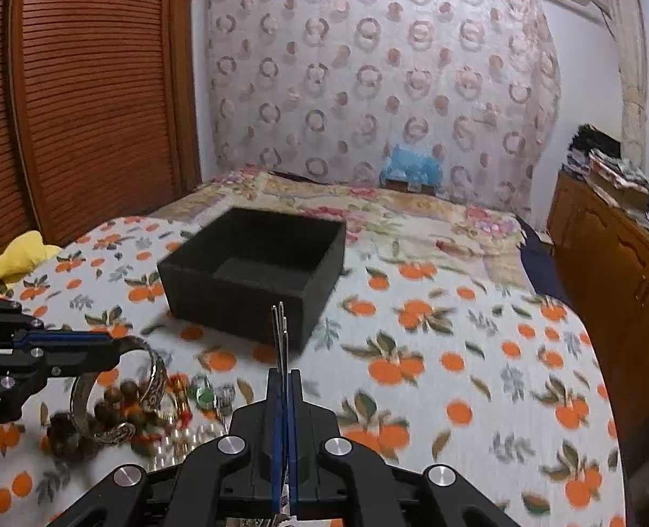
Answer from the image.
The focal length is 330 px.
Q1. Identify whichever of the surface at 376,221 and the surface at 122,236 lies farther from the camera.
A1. the surface at 376,221

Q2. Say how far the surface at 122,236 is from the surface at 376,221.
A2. about 3.1 ft

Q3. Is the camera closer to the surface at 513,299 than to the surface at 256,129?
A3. yes

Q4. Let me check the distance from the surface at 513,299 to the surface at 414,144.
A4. about 6.1 ft

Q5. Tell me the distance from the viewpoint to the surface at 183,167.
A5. about 4.5 ft

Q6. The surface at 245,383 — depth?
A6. about 0.7 ft

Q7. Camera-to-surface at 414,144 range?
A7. about 6.5 ft

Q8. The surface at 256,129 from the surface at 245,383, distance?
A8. about 7.3 ft

